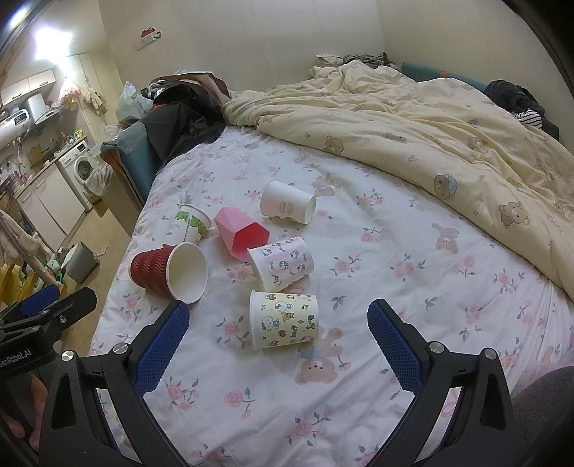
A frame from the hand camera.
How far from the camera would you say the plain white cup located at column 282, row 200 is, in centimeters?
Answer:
36.6
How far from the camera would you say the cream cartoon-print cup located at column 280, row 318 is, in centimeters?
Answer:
21.2
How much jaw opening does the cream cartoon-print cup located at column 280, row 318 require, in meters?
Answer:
0.070
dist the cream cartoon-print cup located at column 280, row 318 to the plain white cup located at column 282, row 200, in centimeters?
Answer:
21.1
